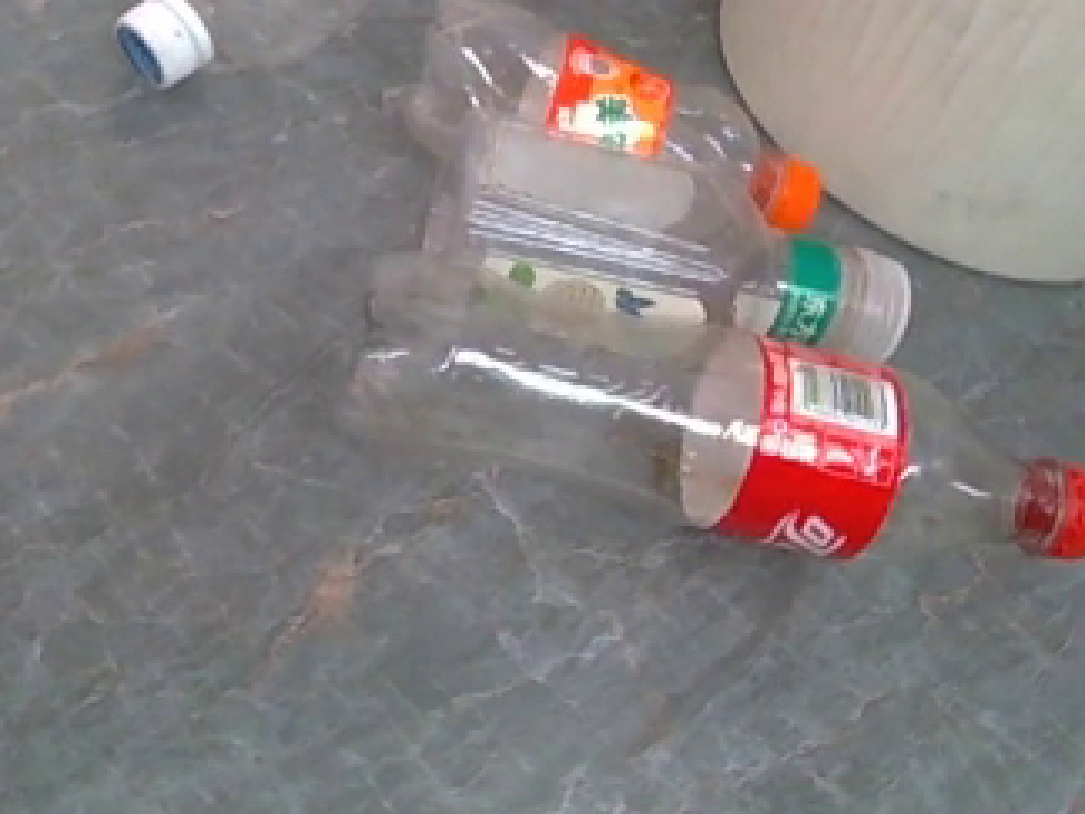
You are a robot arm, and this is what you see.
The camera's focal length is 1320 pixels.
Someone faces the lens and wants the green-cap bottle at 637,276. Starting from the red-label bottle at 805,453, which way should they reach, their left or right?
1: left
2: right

2

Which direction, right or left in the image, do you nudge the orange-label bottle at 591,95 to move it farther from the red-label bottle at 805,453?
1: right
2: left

2

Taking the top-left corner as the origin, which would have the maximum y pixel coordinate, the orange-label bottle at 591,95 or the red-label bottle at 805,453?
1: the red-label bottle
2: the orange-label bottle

1

